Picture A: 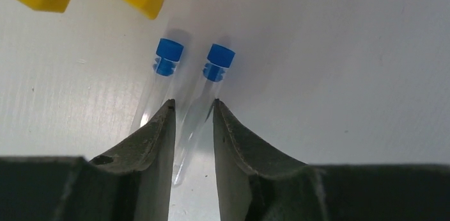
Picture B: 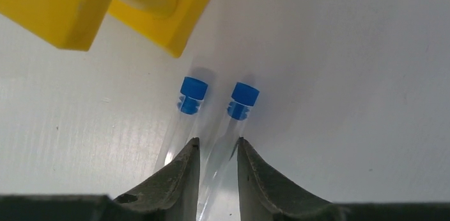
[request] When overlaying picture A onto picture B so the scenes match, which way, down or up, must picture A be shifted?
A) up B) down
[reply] B) down
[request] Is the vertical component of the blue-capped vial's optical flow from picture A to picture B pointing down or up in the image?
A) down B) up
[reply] A) down
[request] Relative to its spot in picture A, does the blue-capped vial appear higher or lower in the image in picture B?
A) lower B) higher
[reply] A) lower
